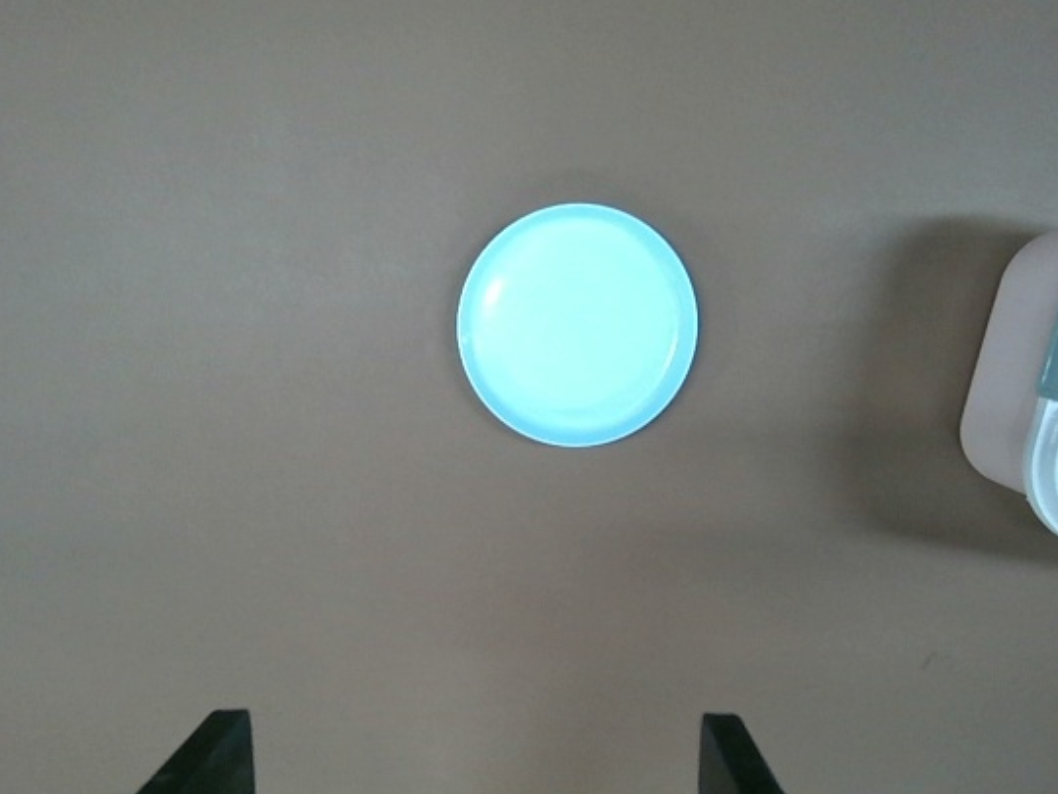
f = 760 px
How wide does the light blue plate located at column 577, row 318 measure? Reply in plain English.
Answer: To fit around the light blue plate located at column 577, row 318, the fingers should spread 18.4cm.
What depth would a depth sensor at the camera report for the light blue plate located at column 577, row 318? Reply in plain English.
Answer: The light blue plate located at column 577, row 318 is at a depth of 59.6cm.
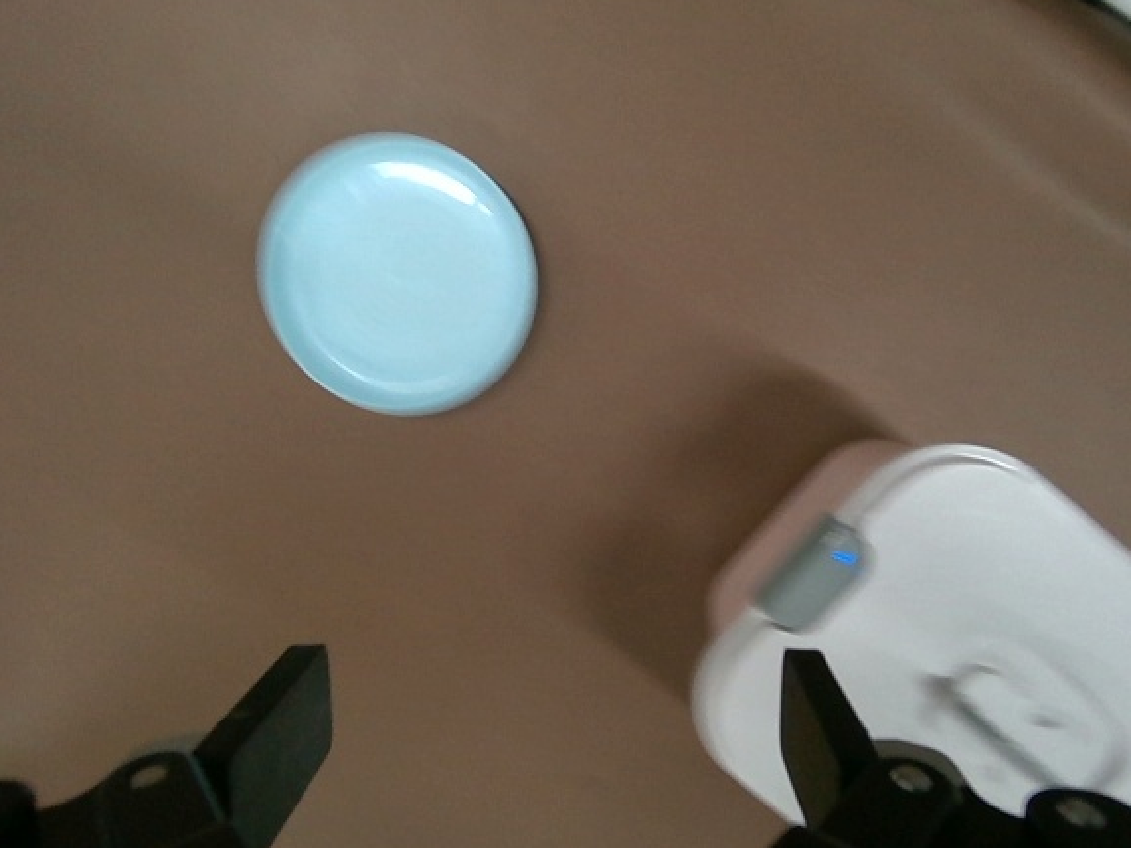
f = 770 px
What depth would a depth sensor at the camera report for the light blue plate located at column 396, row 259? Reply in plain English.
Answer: The light blue plate located at column 396, row 259 is at a depth of 52.8cm.
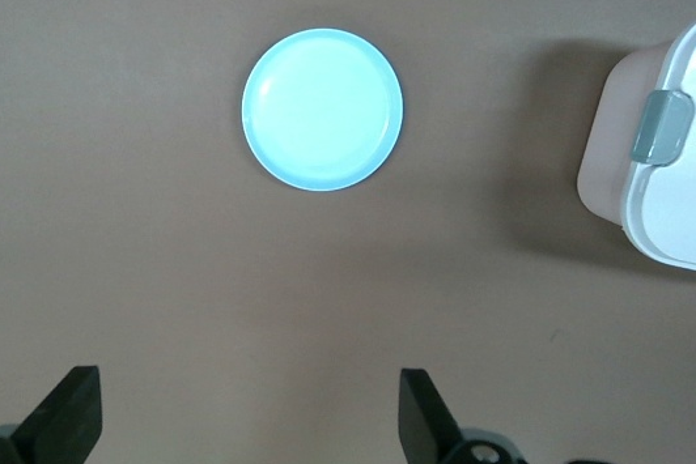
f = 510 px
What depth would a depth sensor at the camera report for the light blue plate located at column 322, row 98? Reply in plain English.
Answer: The light blue plate located at column 322, row 98 is at a depth of 59.3cm.
